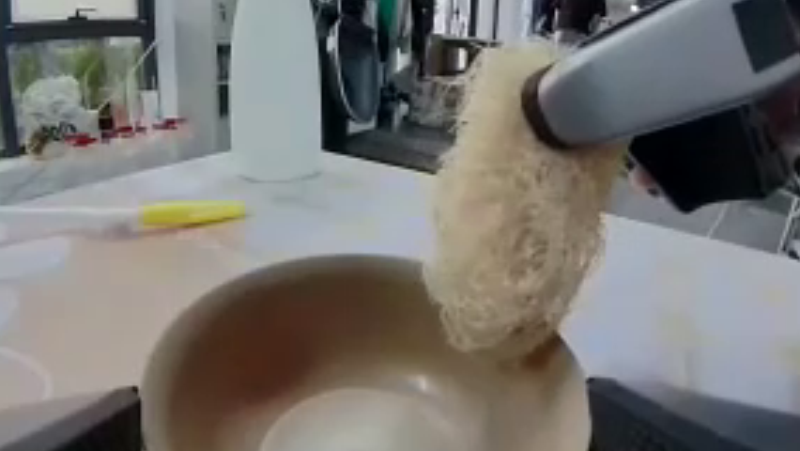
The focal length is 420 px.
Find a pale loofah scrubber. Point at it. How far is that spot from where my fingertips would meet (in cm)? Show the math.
Where the fingertips would meet: pixel (391, 377), depth ≈ 11.0 cm
Pale loofah scrubber: pixel (508, 212), depth ≈ 11.5 cm
Ahead = object depth - fingertip depth = 11.5 - 11.0 = 0.5 cm
Right of the fingertips ≈ 3.3 cm
Down from the fingertips ≈ -4.5 cm
Straight-line distance = √(ahead² + right² + down²) = √(0.5² + 3.3² + (-4.5)²) = 5.6 cm
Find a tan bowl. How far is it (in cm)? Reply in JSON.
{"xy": [361, 429], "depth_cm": 13.2}
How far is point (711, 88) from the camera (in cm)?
9.2
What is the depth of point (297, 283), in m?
0.15
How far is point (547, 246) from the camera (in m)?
0.11
